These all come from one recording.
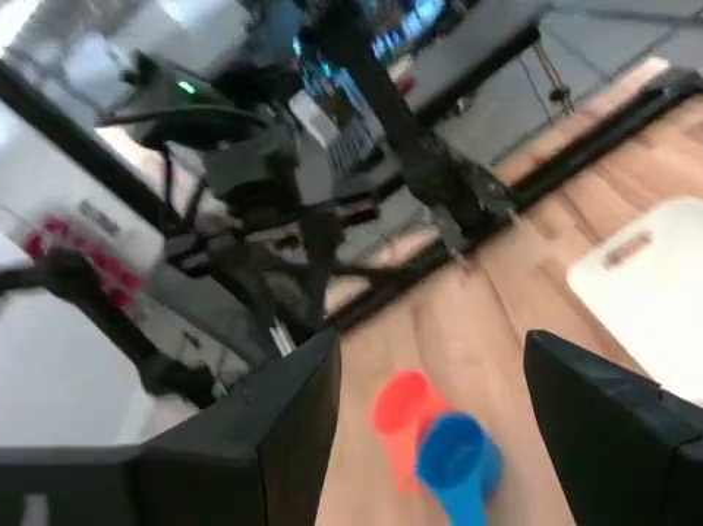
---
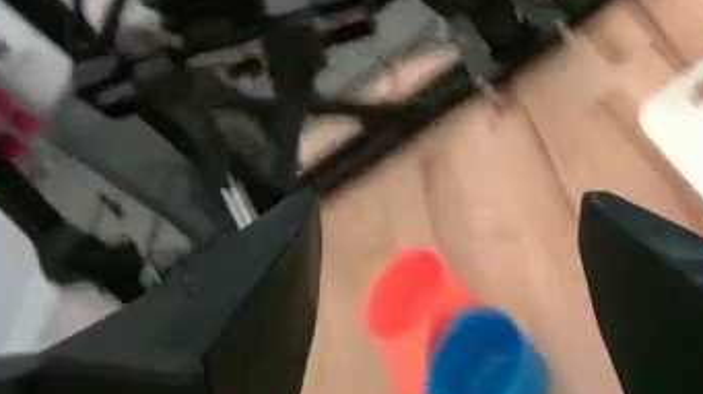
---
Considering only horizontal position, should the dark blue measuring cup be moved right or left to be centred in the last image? left
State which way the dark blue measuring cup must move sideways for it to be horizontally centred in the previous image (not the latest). left
